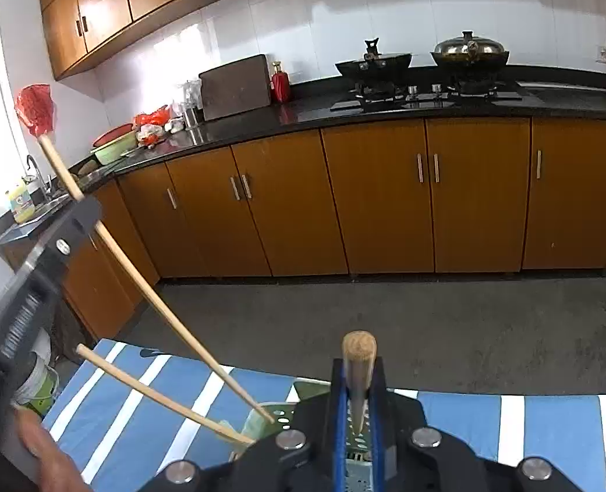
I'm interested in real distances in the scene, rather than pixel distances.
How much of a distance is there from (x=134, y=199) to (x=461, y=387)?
1.753 meters

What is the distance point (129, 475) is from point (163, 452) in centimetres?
6.5

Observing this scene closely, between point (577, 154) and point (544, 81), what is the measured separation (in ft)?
1.963

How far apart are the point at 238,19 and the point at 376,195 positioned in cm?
126.9

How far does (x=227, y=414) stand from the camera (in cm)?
43.1

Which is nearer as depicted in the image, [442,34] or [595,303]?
[595,303]

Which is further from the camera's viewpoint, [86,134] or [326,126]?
[86,134]

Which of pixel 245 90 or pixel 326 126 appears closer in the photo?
pixel 326 126

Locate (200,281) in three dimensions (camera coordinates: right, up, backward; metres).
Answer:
(-0.596, -0.195, -2.009)

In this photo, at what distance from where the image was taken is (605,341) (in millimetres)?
945

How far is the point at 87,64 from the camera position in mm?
1792

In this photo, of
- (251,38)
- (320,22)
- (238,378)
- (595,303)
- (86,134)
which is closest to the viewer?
(238,378)

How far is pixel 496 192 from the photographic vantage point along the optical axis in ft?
3.887

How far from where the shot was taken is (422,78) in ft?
4.630

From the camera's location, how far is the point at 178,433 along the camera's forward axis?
420 mm

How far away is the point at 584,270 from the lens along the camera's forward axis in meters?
1.270

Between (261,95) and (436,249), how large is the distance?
3.902 feet

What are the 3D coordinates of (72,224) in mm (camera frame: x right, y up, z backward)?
(-120, 14, -157)

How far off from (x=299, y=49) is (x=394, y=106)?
776 millimetres

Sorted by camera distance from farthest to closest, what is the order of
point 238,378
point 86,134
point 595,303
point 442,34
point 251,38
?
point 86,134 > point 251,38 > point 442,34 > point 595,303 > point 238,378

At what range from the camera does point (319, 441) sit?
0.252 feet

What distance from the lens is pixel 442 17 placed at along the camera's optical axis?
53.03 inches

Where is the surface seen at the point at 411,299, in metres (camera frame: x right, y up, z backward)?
(0.459, -0.226, -1.452)
